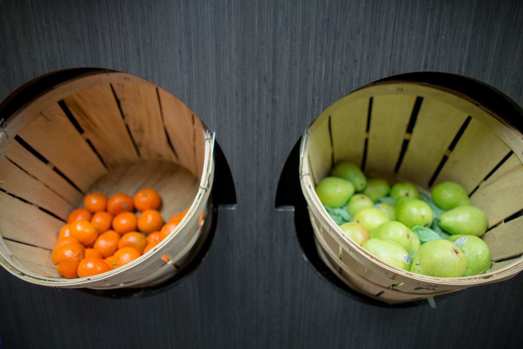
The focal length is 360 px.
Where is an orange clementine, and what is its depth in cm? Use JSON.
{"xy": [69, 259], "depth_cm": 65.7}
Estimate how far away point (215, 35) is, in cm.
61.2
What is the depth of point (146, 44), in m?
0.621
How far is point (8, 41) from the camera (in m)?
0.642
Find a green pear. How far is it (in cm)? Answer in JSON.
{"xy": [439, 260], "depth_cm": 58.6}
